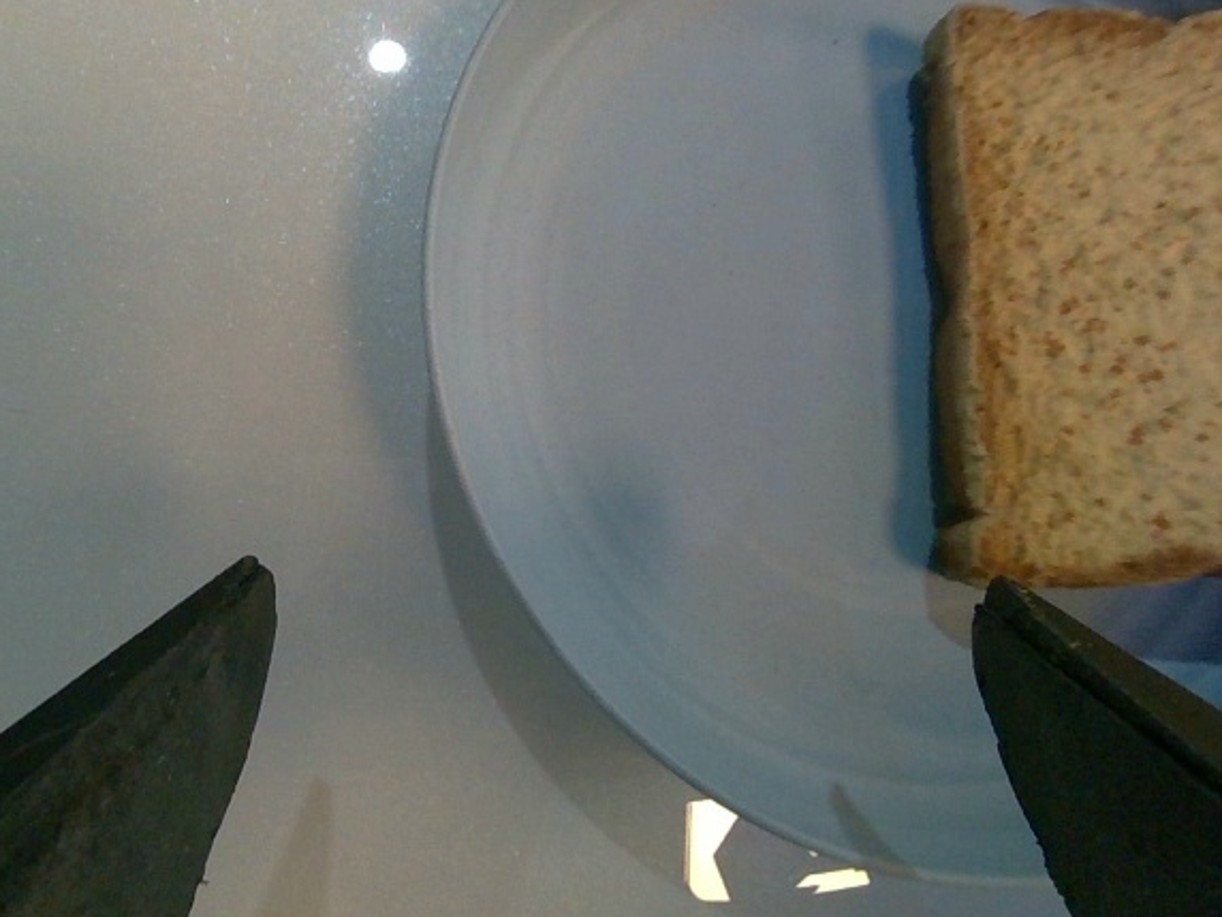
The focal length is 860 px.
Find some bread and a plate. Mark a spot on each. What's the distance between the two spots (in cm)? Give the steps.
Bread: pixel (1073, 120), depth ≈ 16.0 cm
Plate: pixel (680, 296), depth ≈ 17.2 cm
Gap across the image ≈ 7.9 cm
Depth gap = 17.2 - 16.0 = 1.2 cm
Distance = √(gap across the image² + depth gap²) = √(7.9² + 1.2²) = 8.0 cm
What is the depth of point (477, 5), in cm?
18.4
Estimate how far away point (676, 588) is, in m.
0.162
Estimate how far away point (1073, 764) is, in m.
0.084
